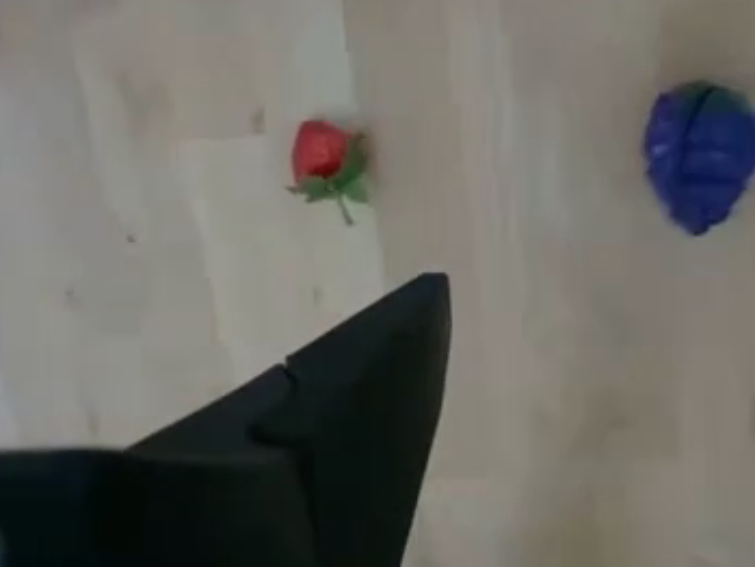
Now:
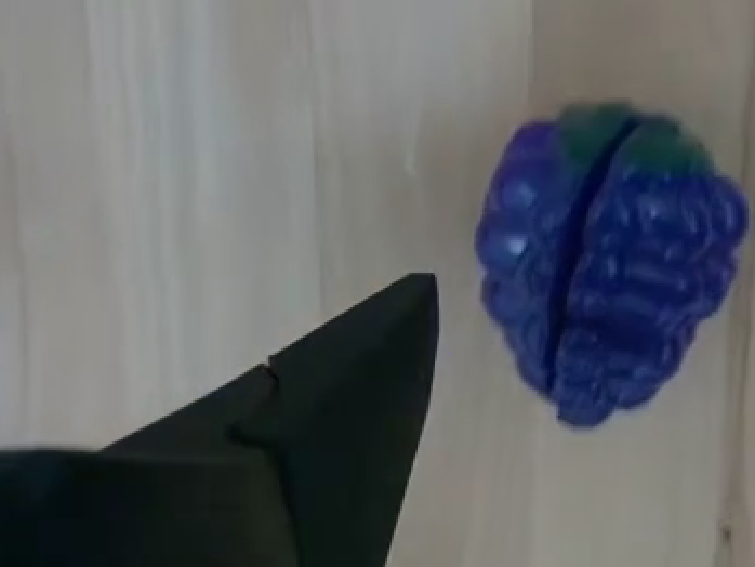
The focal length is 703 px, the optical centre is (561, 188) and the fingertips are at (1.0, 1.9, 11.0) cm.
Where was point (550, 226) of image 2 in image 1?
[675, 139]
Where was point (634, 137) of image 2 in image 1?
[711, 96]
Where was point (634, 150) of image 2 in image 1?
[710, 103]
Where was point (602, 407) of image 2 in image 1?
[704, 223]
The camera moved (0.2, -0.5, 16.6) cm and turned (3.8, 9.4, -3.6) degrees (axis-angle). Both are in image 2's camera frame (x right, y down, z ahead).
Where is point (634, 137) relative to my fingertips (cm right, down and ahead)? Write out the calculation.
Same point in image 1: (711, 96)
Lens distortion: small
With the camera's turn undone = (711, 96) rotated by (-3.8, -9.4, 3.6) degrees = (597, 150)
Shift in x = 597 − 634 = -37 px
Pixels from centre = 597 − 561 = 36 px
Depth = (focal length × move right − pixels from centre × move ahead) / shift = (703 × 0.2 − 36 × 16.6) / (-37) = (140.6 − 597.6) / (-37) = -457 / (-37) = 12.4 cm
Right of the camera = (x − centre x) × depth / focal length = (634 − 561) × 12.4 / 703 = 1.3 cm
Down from the camera = (y − centre y) × depth / focal length = (137 − 188) × 12.4 / 703 = -0.9 cm
Offset = (right, down, depth) − fingertips = (1.3, -0.9, 12.4) − (1.0, 1.9, 11.0) = (0.3, -2.8, 1.4) cm
Between the fingers? no
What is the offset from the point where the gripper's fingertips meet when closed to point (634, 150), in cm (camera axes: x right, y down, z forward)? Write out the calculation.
Same point in image 1: (710, 103)
Lens distortion: small, but there's too little parallax to triangulate reliably
Depth ≈ 12.2 cm
Right of the camera = (x − centre x) × depth / focal length = (634 − 561) × 12.2 / 703 = 1.3 cm
Down from the camera = (y − centre y) × depth / focal length = (150 − 188) × 12.2 / 703 = -0.7 cm
Offset = (right, down, depth) − fingertips = (1.3, -0.7, 12.2) − (1.0, 1.9, 11.0) = (0.3, -2.6, 1.2) cm
Between the fingers? no
